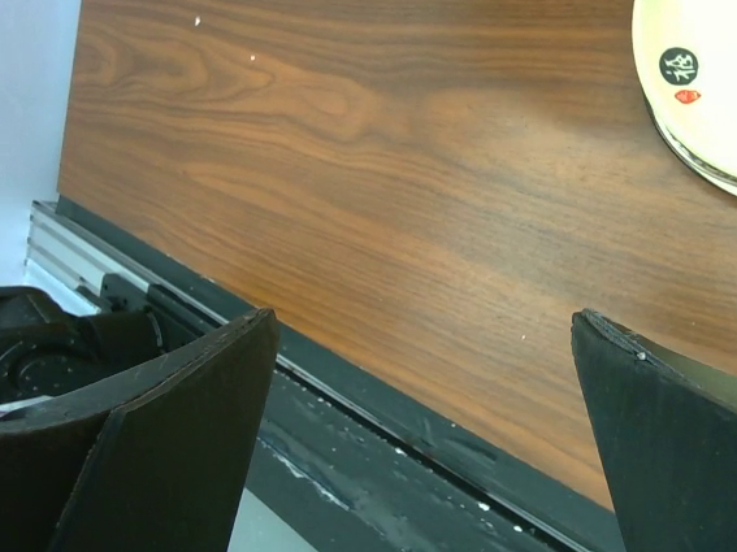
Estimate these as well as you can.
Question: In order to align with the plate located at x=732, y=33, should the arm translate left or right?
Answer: Right.

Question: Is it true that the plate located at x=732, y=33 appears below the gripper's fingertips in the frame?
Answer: No.

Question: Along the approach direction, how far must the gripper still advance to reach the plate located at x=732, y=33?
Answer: 13.8 cm.

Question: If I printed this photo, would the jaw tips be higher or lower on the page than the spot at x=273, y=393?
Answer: Higher.

